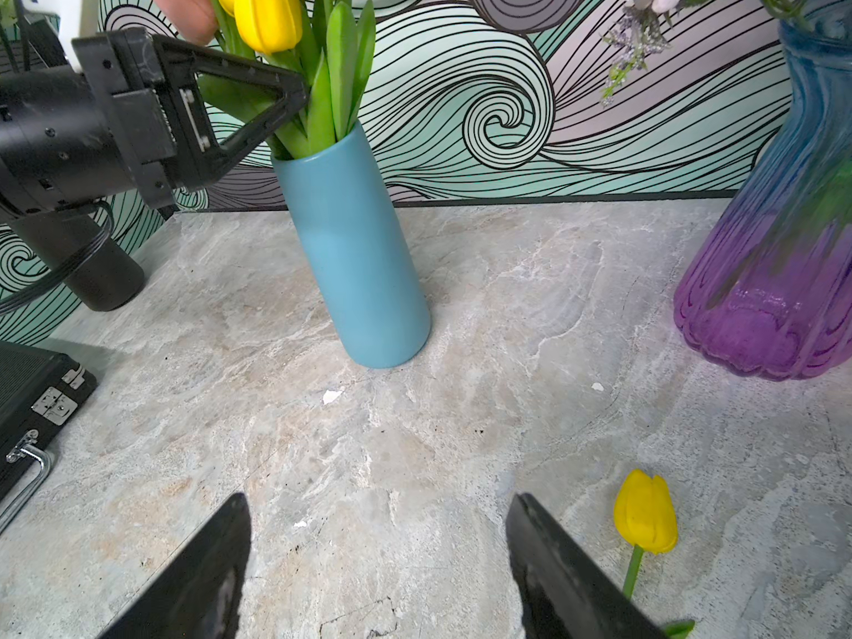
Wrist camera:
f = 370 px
[request] If this photo were placed immediately to the right of another photo, would the purple vase near (791,274) be closer to the join than to this photo's outer edge?
[reply] No
[request] If the robot visits the blue vase near (336,196) first and then the yellow tulip bud near (647,526), which way does it travel between them, right or left?
[reply] Right
[request] Seen from the camera, which direction should I sweep my arm to get from the blue vase near (336,196) over to the yellow tulip bud near (647,526): left or right?
[reply] Right
